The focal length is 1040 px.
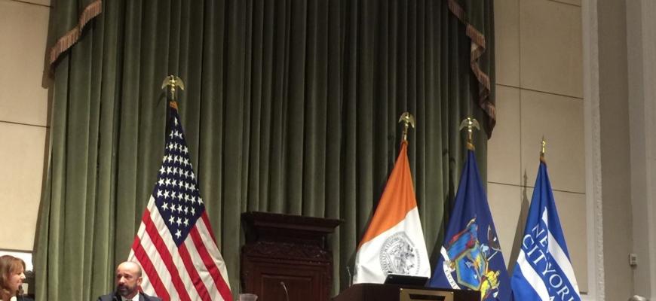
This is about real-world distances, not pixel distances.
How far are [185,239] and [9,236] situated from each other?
1322 millimetres

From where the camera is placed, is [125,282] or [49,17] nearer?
[125,282]

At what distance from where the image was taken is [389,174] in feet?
30.2

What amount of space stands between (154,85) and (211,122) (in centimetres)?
54

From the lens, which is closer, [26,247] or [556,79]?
[26,247]

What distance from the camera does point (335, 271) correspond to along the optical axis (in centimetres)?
874

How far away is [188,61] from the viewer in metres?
8.55

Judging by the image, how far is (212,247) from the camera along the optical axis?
8227 millimetres

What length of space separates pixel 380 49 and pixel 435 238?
177 centimetres

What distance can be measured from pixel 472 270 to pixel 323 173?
1.55m

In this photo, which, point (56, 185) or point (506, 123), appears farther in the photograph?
point (506, 123)

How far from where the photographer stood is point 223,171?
8.52 meters

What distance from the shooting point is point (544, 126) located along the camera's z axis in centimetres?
1009

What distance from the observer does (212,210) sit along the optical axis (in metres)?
8.39

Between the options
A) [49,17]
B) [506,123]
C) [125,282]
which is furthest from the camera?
[506,123]

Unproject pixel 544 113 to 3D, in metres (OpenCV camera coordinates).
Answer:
(2.10, -0.36, 10.12)

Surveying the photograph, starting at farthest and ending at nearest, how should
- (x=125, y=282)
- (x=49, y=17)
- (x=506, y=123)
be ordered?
(x=506, y=123) → (x=49, y=17) → (x=125, y=282)

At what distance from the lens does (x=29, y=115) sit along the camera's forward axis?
805 centimetres

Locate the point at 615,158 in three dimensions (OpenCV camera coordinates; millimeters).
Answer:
(2809, 77, 10195)

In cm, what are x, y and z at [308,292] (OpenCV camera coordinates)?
(-16, 117, 859)

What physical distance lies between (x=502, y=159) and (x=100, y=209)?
389cm

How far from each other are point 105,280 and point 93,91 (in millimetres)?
1469

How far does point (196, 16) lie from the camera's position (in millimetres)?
8664
